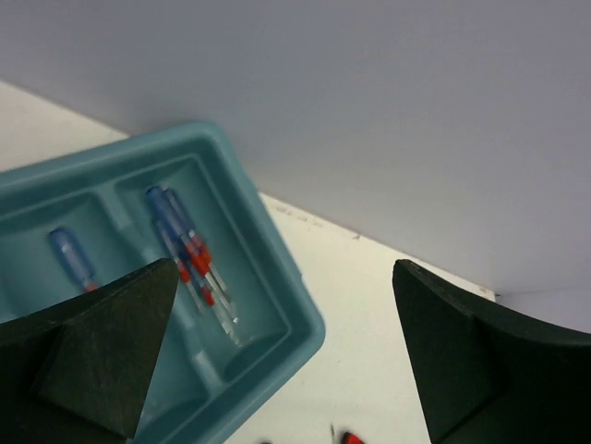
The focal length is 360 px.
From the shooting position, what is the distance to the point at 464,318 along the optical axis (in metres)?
0.086

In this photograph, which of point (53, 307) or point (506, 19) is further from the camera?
point (506, 19)

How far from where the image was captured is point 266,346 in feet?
1.418

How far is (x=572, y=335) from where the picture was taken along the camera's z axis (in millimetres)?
69

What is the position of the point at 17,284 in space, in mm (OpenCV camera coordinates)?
(-265, 54, 335)

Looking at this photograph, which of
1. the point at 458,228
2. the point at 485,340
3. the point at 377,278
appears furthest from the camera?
the point at 377,278

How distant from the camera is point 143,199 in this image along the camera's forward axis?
420 millimetres

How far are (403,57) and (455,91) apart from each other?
6.3cm

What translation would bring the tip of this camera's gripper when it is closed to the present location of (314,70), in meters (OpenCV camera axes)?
(0.020, -0.155, 0.172)

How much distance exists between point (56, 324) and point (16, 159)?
38.2cm

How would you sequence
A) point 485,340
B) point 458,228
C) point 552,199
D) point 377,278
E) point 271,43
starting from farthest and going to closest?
point 377,278, point 458,228, point 552,199, point 271,43, point 485,340

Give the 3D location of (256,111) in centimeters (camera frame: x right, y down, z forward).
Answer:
(-4.4, -12.2, 38.1)

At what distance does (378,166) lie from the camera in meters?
0.444

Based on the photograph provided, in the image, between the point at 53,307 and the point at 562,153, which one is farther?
the point at 562,153

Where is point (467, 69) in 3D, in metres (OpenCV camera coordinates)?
(0.142, -0.131, 0.299)

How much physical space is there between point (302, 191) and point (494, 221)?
0.957 feet

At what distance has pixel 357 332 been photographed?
1.871 feet

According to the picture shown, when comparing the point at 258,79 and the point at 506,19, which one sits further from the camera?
the point at 258,79

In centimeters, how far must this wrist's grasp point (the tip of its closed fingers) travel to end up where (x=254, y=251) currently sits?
28.8

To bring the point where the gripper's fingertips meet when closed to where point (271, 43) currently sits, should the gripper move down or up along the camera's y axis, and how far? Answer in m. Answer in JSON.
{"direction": "up", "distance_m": 0.170}

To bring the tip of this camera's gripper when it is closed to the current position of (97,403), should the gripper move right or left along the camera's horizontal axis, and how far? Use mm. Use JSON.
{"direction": "left", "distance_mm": 46}

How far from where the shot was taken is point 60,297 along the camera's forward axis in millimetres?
351

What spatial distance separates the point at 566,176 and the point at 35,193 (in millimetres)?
550

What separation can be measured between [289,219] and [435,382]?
45.1 cm

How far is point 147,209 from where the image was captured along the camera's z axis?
0.422 metres

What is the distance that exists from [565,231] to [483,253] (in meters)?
0.139

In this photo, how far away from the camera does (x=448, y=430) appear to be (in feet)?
0.315
